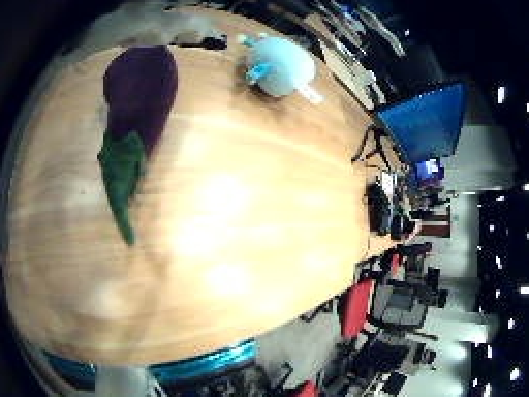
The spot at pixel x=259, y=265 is 0.0 inches above the table.
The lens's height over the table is 7.5 inches.
